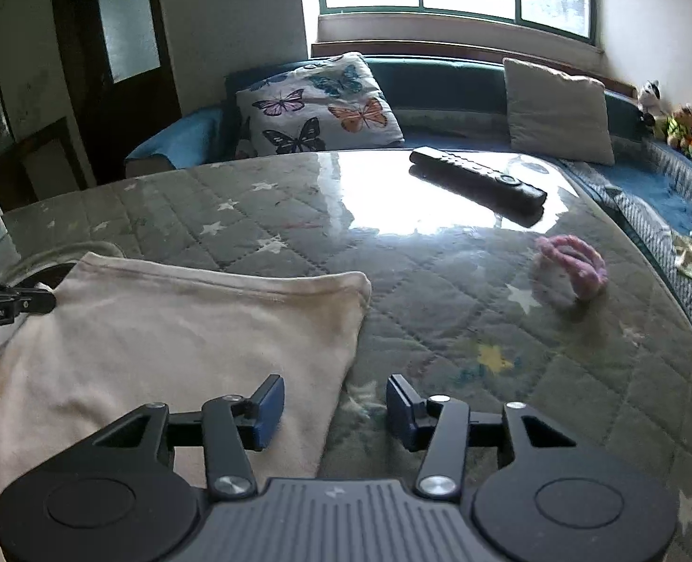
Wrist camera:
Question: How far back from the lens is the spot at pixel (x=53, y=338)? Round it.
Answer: 0.21 m.

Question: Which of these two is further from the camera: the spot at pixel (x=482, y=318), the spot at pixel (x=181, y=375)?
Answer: The spot at pixel (x=482, y=318).

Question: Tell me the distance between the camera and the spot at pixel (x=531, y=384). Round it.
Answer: 0.17 m.

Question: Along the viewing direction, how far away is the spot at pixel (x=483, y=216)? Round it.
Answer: 0.31 m.

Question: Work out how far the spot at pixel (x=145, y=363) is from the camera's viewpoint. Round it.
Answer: 0.19 m.

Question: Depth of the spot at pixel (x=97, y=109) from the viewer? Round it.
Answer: 1.80 m.

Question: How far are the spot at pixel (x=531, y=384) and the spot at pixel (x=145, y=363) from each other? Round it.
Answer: 0.23 m.

